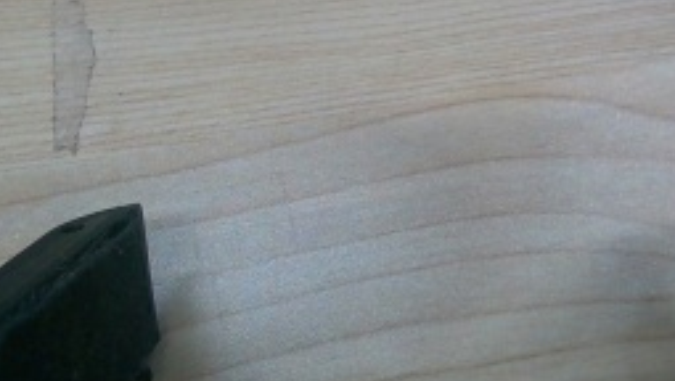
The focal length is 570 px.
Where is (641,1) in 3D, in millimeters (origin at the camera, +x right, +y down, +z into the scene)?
(75, -47, 139)

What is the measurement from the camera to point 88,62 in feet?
0.428

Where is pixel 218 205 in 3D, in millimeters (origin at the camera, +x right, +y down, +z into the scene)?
(-24, 3, 118)

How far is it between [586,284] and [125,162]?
97mm

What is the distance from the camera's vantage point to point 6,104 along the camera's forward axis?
0.126 meters

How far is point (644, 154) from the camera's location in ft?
0.397

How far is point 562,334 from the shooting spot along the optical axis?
107mm

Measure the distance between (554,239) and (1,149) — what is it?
0.116 metres

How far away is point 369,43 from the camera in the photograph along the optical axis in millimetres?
134

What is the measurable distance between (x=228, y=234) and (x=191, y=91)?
34 mm

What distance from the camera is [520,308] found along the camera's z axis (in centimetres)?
11.0

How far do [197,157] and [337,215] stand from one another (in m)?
0.032

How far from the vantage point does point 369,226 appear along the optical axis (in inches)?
4.58

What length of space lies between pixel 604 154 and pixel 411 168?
0.140 feet

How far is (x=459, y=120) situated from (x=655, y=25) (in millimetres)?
57

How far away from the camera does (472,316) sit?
109 millimetres

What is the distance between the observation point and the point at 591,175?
4.75 inches

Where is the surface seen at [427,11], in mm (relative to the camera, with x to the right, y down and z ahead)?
(22, -43, 138)
